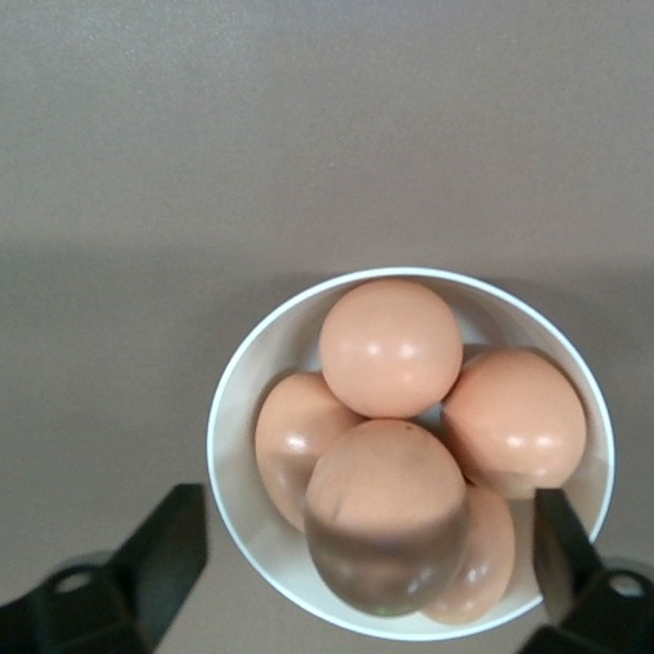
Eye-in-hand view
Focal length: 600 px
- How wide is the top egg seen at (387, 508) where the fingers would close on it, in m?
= 0.043
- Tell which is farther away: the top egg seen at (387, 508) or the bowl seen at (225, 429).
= bowl
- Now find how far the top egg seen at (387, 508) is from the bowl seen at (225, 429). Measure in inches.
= 2.5
